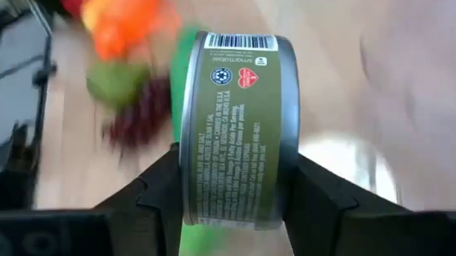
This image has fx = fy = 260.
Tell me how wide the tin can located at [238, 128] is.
~1.4 inches.
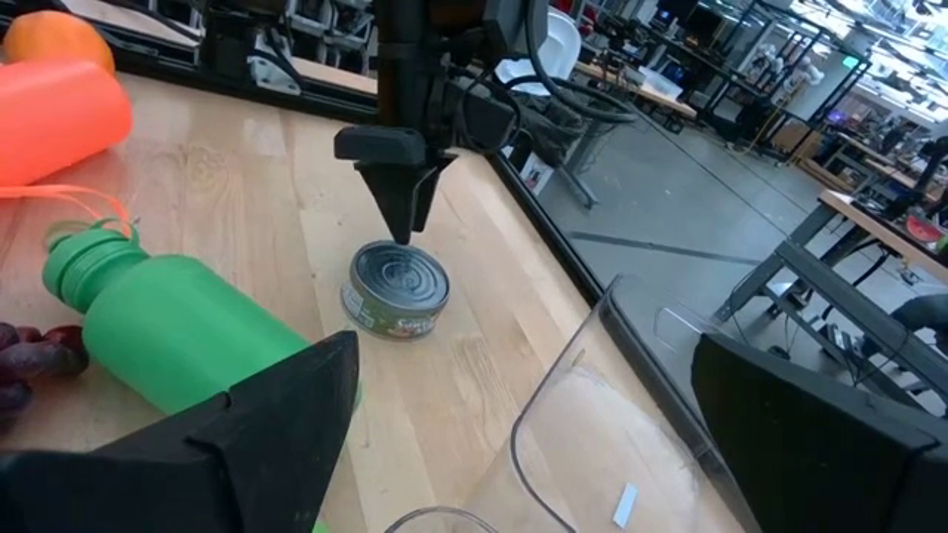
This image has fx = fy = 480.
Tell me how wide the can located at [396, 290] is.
~3.0 inches.
